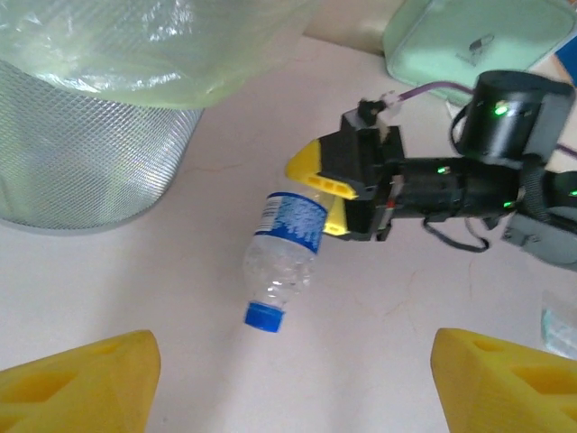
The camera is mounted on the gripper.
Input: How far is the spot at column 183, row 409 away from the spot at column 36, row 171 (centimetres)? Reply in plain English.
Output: About 22.0 centimeters.
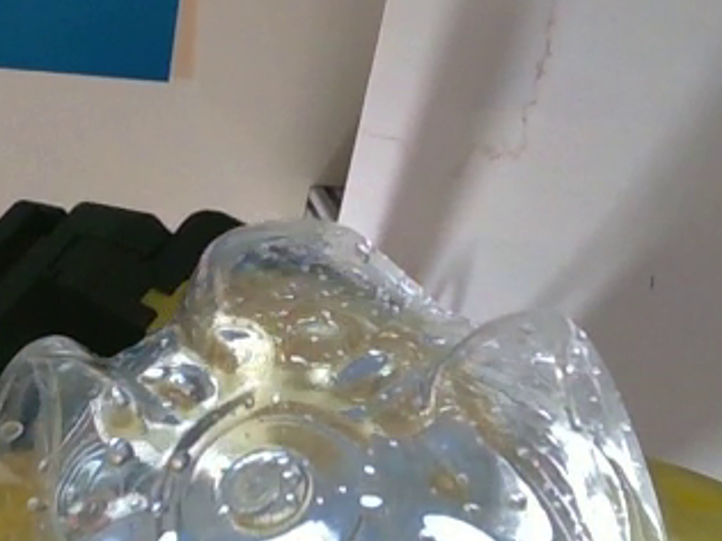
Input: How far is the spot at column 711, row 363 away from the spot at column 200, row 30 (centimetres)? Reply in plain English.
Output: About 43.1 centimeters.
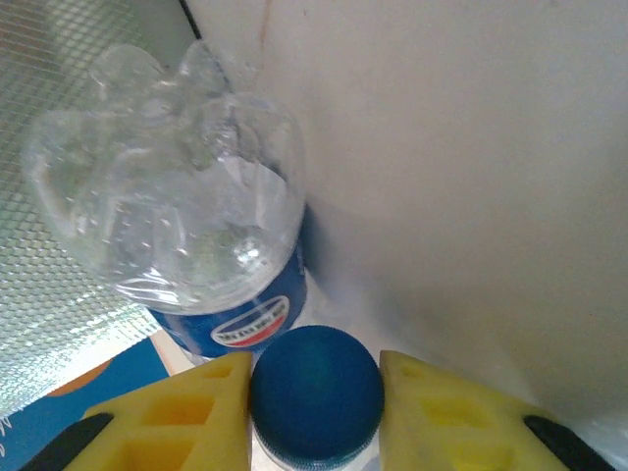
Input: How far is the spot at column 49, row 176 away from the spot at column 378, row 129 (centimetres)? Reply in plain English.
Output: About 6.5 centimeters.
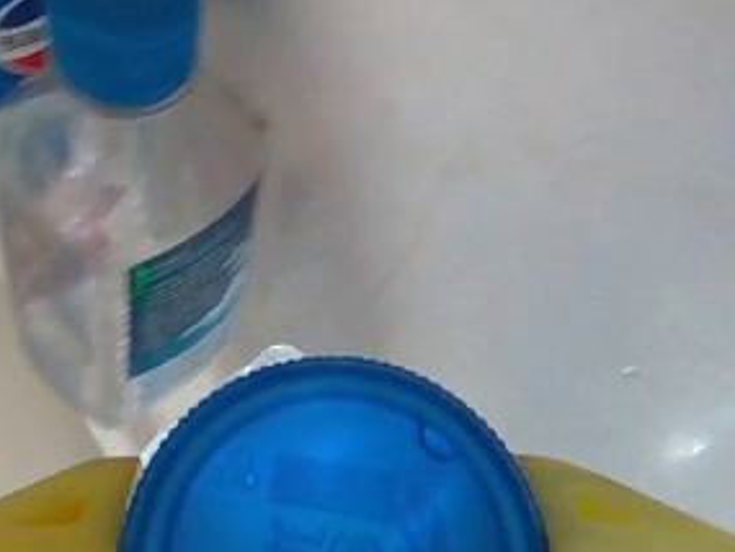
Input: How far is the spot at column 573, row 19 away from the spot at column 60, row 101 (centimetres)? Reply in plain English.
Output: About 11.7 centimeters.
